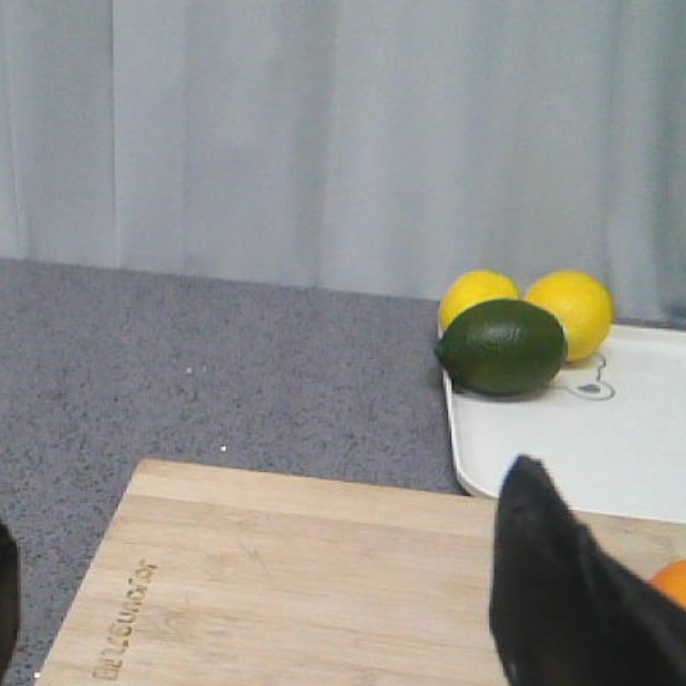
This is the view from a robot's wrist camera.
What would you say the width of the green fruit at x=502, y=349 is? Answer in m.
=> 0.086 m
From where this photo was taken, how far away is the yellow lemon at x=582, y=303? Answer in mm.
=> 616 mm
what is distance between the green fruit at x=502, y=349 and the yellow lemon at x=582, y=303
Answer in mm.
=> 101 mm
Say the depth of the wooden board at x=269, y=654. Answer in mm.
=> 352 mm
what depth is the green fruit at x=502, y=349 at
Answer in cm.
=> 55.8 cm
